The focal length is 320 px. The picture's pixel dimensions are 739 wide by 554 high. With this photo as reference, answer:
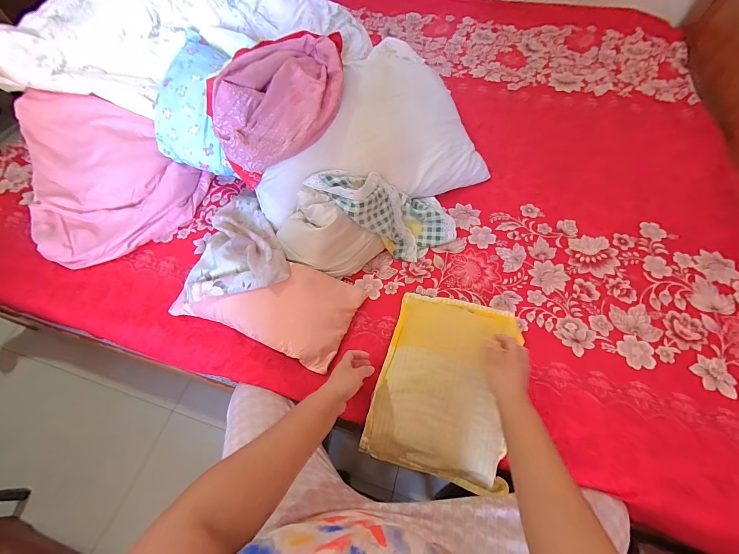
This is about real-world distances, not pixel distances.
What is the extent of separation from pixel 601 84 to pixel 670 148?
0.362 meters

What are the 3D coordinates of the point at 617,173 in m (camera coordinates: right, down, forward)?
(0.702, -0.293, 0.905)

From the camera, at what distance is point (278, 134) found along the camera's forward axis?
0.692 metres

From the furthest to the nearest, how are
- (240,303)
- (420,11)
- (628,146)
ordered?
(420,11), (628,146), (240,303)

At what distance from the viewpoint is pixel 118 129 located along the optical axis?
0.849 m

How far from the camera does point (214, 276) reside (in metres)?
0.675

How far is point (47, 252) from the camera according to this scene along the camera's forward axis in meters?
0.752

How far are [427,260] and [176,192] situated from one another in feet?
2.289

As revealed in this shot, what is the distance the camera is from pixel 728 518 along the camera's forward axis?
1.730 feet

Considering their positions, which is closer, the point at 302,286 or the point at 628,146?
the point at 302,286

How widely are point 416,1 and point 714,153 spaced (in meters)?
1.261

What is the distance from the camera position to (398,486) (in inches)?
38.53

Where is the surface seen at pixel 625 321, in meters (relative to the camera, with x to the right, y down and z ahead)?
(0.559, 0.096, 0.698)

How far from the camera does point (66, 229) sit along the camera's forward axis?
2.554 ft

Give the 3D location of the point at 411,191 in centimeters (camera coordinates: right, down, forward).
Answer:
(11.0, -22.8, 84.7)

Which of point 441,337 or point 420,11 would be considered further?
point 420,11

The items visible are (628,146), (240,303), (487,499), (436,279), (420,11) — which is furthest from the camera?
(420,11)

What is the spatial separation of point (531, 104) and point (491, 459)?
1099mm

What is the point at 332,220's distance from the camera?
70.0cm

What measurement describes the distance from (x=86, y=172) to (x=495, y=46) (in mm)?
1451

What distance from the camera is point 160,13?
33.26 inches

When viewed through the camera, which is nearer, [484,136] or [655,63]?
[484,136]

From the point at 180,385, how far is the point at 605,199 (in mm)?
1440
